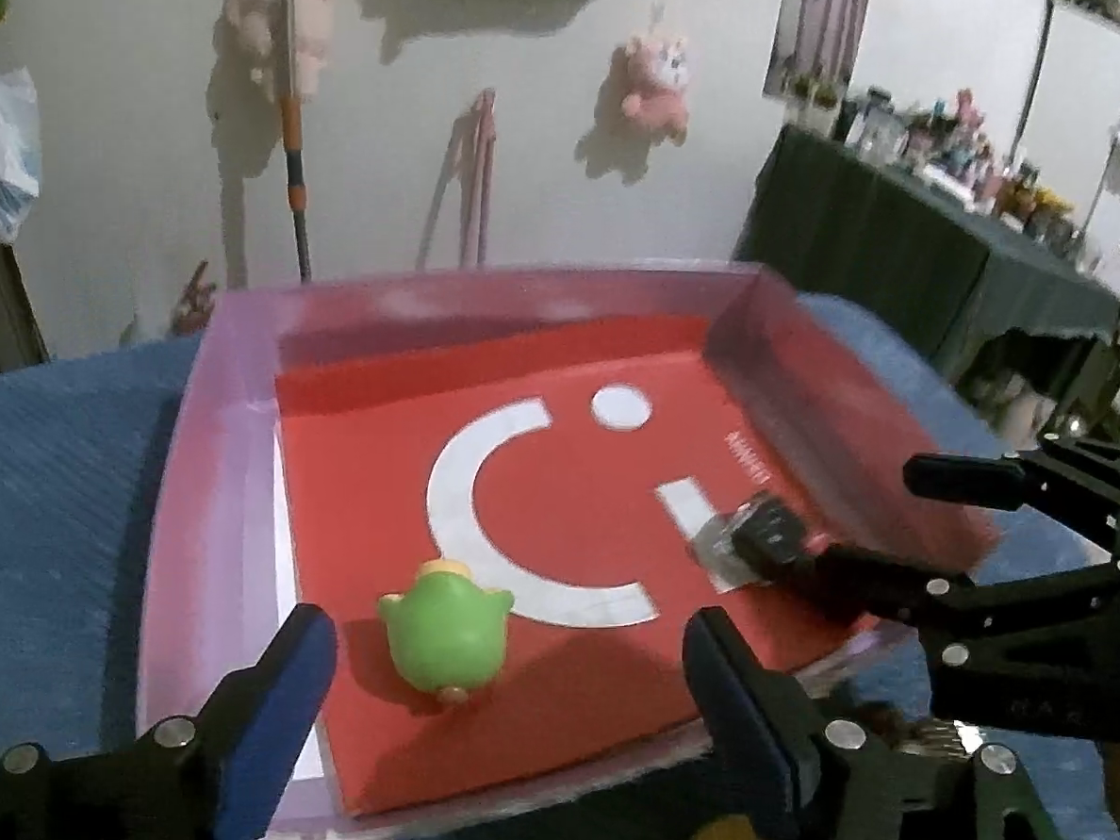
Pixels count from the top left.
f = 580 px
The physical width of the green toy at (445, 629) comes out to 46 mm.
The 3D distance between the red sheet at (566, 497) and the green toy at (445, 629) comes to 108 mm.
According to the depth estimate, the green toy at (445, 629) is 181 mm from the camera.
